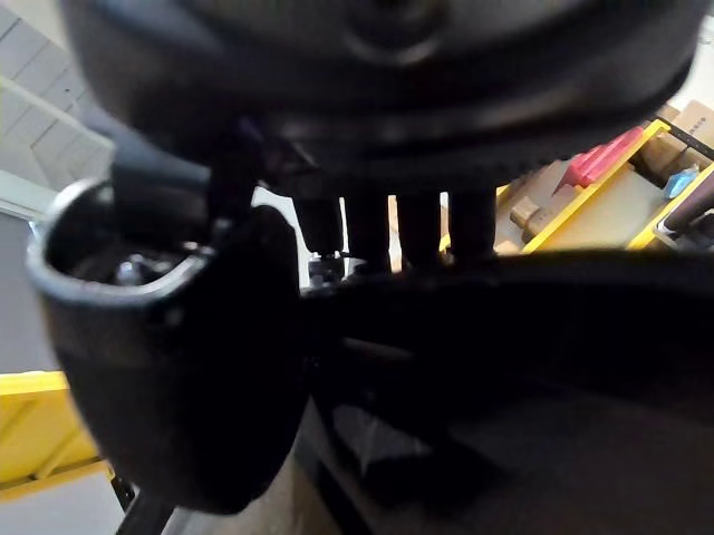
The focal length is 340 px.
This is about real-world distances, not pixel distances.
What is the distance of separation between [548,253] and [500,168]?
0.066 ft

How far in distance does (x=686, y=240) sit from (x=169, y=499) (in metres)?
1.759

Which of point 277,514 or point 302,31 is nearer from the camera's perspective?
point 302,31

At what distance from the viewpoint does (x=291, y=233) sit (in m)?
0.068

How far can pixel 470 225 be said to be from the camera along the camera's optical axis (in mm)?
108

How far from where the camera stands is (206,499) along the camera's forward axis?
0.065 meters

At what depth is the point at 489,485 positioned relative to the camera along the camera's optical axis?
6.2cm

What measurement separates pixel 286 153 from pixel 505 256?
0.158 feet

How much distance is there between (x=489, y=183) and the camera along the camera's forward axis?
7.1 cm

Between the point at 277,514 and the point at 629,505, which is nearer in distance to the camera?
the point at 629,505

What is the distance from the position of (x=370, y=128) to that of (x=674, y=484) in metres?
0.072

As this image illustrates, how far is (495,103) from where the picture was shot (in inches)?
1.95

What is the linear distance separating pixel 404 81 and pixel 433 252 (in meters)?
0.075

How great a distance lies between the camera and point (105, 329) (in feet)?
0.150

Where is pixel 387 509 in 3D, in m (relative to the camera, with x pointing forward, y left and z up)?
(0.070, -0.004, -0.048)

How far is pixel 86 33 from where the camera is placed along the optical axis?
0.135 feet

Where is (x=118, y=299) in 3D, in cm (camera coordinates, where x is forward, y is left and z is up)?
(4.5, 3.4, -0.3)

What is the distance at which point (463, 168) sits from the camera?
0.063 metres

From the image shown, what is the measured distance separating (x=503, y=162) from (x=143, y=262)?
0.206ft

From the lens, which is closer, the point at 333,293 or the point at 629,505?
the point at 629,505

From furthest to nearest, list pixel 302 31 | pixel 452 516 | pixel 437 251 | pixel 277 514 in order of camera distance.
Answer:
pixel 437 251
pixel 277 514
pixel 452 516
pixel 302 31

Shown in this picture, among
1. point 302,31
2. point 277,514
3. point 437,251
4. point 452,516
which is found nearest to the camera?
point 302,31

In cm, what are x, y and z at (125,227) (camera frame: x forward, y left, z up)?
(5.2, 3.8, 0.8)
